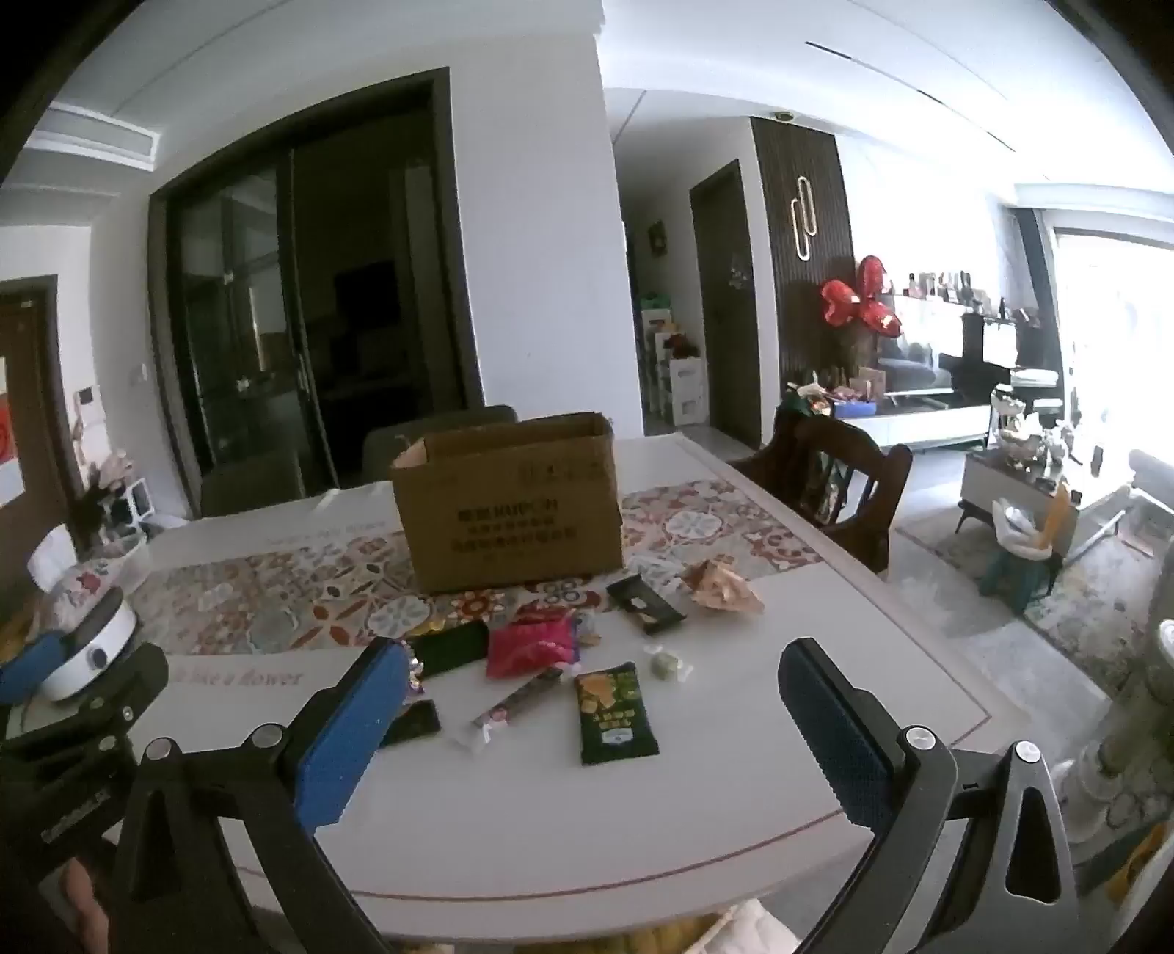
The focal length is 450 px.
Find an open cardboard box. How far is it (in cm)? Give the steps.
Position in the image: (507, 507)
Endpoints: (400, 517), (617, 490)
Apparent span = √((617 - 400)² + (517 - 490)²) = 219 px
True span ≈ 22.7 cm
Distance from the camera = focal length · true span / apparent span = 450 · 22.7 / 219 = 46.6 cm
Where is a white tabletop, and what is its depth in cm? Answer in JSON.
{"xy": [734, 771], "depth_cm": 24.5}
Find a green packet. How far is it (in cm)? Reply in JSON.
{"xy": [615, 716], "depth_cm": 29.4}
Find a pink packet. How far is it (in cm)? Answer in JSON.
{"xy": [530, 646], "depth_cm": 35.5}
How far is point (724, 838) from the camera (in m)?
0.201
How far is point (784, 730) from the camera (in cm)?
26.8
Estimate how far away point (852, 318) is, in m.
2.331
